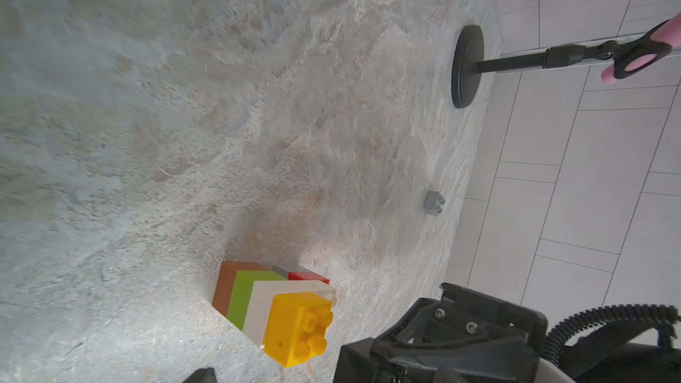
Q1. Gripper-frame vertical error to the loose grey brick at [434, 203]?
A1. 2.9 in down

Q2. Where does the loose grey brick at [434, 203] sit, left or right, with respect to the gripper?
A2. right

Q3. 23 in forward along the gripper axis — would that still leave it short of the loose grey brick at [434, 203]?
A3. no

